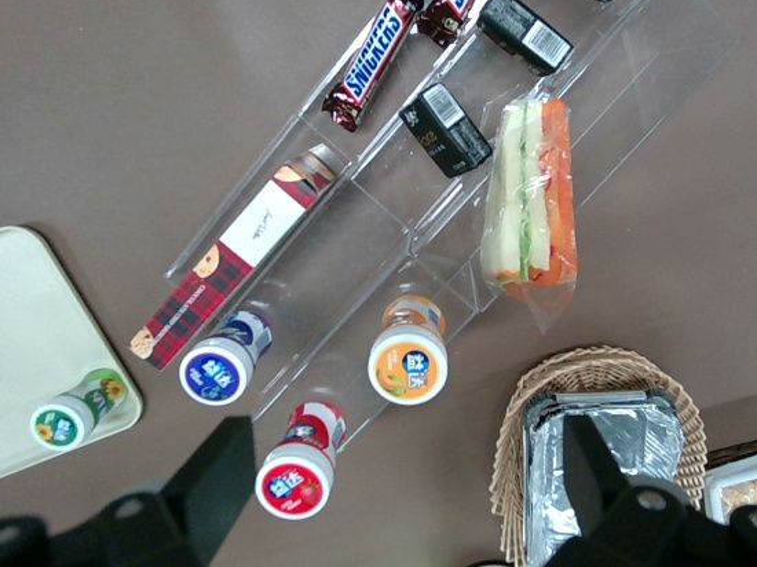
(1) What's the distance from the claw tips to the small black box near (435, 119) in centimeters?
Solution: 29.3 centimeters
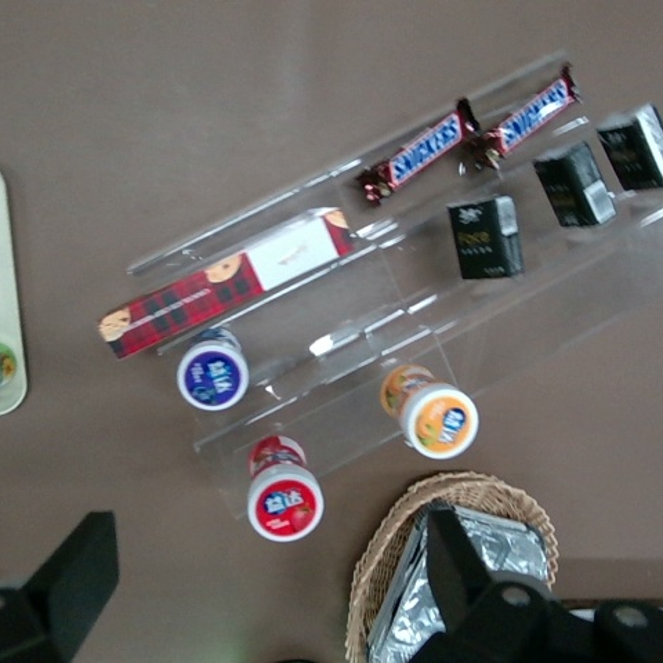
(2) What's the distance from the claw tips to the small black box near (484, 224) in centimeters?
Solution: 38.5 centimeters
